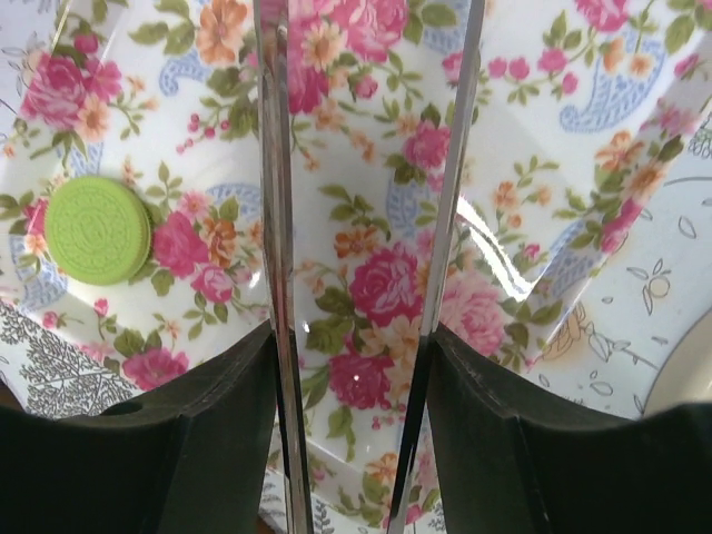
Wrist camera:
The distance separating the green disc at pixel (97, 225) from the fingertips is 11.2 cm.
The distance separating the floral tray at pixel (594, 94) from the fingertips is 11.9 cm.
